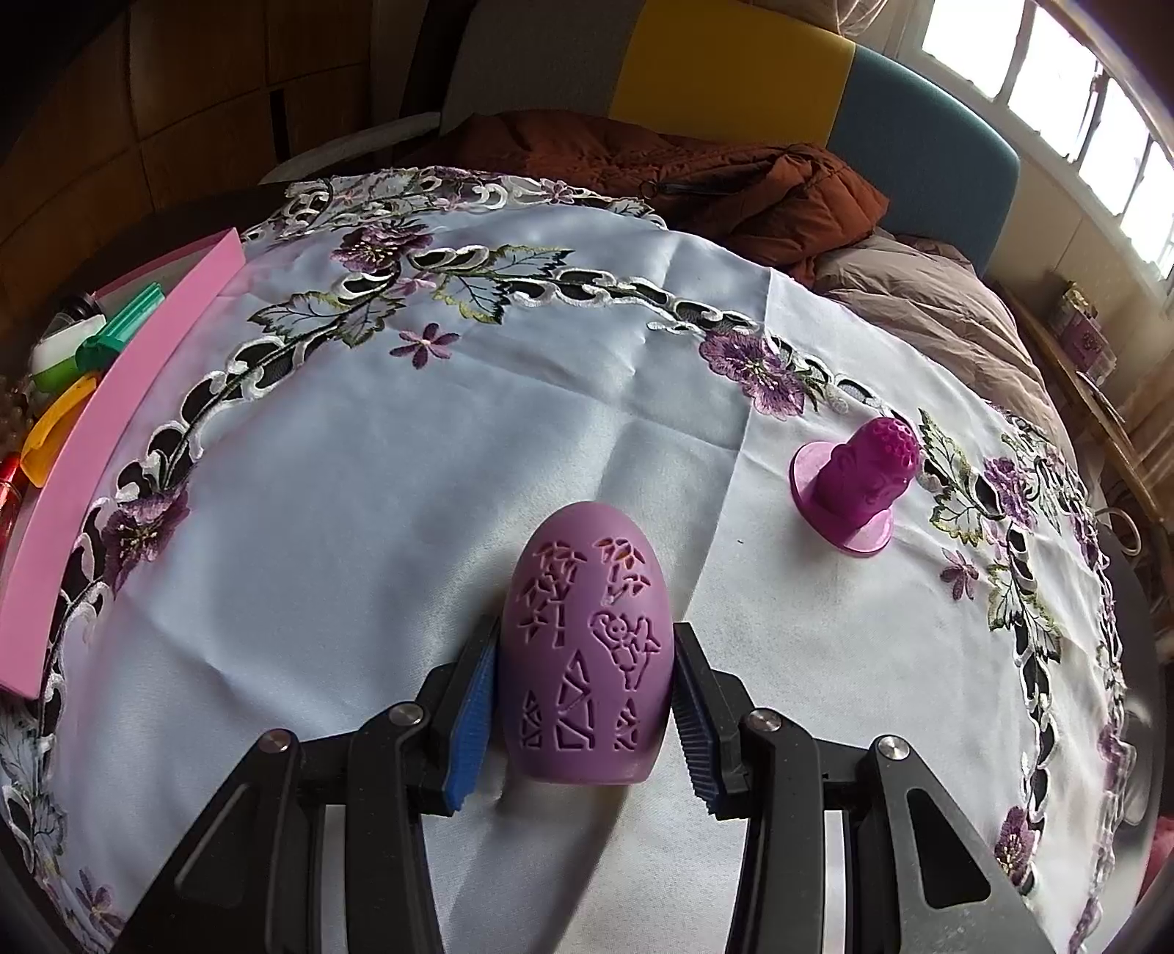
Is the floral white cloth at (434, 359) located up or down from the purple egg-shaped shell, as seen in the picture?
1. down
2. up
2
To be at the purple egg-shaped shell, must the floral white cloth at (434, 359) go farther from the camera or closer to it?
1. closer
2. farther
1
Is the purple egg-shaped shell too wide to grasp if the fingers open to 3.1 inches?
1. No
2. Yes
1
